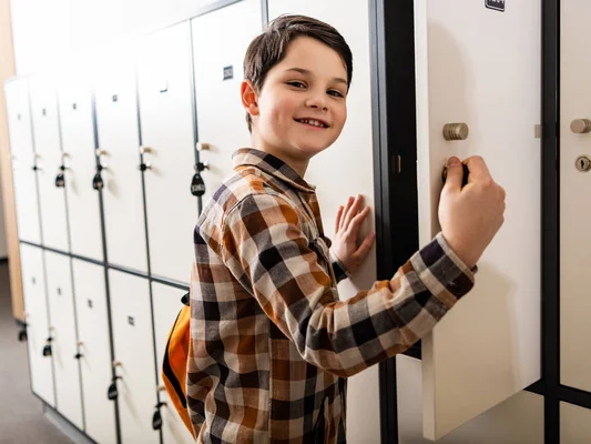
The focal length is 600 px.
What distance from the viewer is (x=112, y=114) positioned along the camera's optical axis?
2.38 meters

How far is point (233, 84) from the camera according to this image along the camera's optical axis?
1.75 m

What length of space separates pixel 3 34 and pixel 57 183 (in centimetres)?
205

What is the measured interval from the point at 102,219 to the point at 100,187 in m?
0.14

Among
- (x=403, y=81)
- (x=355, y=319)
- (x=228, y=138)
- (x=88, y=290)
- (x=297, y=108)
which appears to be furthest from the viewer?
(x=88, y=290)

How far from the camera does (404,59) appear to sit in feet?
4.03

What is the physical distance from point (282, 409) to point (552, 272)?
725 mm

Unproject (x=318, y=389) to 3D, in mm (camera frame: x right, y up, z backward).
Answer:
(42, -302, -1078)

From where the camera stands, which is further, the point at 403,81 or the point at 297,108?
the point at 403,81

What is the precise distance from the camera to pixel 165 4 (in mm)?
2307

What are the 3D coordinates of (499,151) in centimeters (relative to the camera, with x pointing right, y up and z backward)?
(40, 14, -117)

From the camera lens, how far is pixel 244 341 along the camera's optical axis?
1.05 meters

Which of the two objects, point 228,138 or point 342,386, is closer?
point 342,386

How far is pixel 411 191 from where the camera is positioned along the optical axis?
1.27 m

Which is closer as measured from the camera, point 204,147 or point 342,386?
point 342,386

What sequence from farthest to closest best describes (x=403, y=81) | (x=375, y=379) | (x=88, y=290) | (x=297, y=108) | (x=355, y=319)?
(x=88, y=290)
(x=375, y=379)
(x=403, y=81)
(x=297, y=108)
(x=355, y=319)

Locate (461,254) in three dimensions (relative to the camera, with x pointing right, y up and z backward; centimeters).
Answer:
(23, -5, -83)

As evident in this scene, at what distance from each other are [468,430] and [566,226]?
22.4 inches

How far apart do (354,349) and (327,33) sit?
21.9 inches

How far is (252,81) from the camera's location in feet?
3.60

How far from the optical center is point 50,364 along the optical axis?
322cm

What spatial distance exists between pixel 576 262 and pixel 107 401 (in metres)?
2.17

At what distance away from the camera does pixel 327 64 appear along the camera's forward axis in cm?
104
